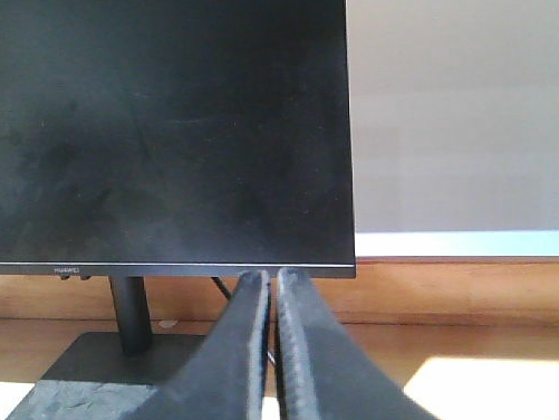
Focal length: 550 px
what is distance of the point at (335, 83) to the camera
416 mm
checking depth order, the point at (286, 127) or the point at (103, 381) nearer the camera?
the point at (286, 127)
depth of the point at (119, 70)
446 mm
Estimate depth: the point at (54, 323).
749 mm
